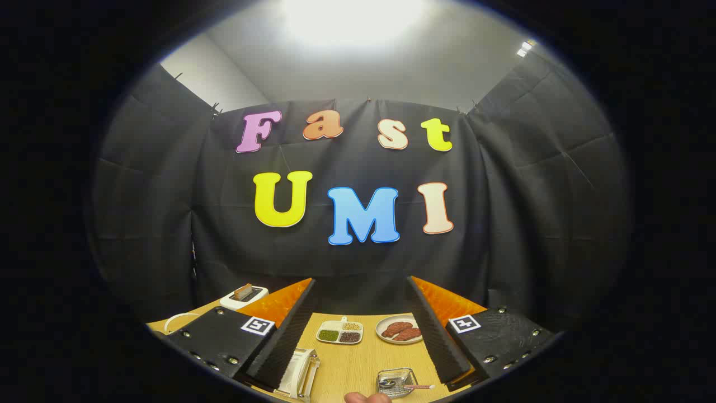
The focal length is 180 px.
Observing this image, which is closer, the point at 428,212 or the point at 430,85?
the point at 428,212

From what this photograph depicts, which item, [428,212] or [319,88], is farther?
[319,88]

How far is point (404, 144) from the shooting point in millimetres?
872

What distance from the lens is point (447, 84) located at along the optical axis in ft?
4.269

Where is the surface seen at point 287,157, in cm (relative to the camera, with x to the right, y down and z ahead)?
(-36.8, -28.7, 80.3)

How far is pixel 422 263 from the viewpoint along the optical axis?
0.809 metres

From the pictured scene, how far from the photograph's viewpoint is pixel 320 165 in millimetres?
816

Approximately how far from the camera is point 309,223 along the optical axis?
0.784 meters

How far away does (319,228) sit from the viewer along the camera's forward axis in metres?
0.785

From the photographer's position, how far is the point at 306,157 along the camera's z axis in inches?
31.98

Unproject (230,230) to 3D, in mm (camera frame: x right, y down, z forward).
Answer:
(-652, 122, 727)

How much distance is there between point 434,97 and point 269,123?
1628 mm

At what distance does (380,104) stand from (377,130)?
22.8cm

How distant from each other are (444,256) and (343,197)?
585 mm

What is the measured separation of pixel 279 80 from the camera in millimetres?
1314

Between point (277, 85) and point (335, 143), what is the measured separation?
59.91 inches

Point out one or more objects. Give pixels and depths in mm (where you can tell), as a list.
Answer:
- white dish rack (299, 374)
- small wire basket (396, 382)
- white toaster (243, 295): 447 mm
- wooden table (363, 361)

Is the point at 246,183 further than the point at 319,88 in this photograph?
No
